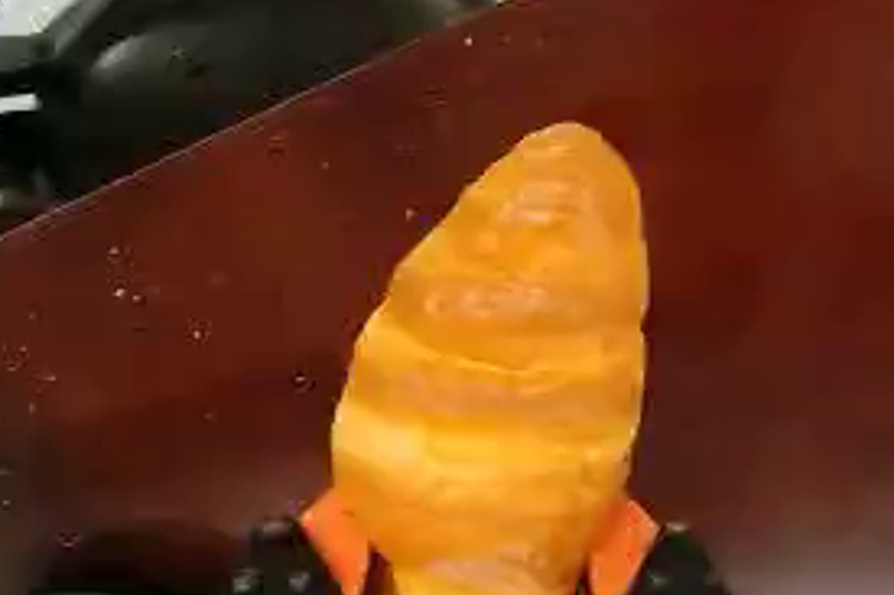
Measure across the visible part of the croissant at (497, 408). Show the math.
Real span: about 5.4 cm
Opposite edges: (352, 367), (627, 446)
Apparent span = sqrt((627 - 352)^2 + (446 - 367)^2) = 286 px
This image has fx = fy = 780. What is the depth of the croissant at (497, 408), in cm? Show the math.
Depth = focal length * real span / apparent span = 780 * 5.4 / 286 = 14.7 cm
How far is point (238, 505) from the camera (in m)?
0.299
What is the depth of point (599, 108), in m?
0.202
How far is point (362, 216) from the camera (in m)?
0.234
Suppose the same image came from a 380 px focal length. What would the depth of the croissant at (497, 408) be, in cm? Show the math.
Depth = focal length * real span / apparent span = 380 * 5.4 / 286 = 7.2 cm
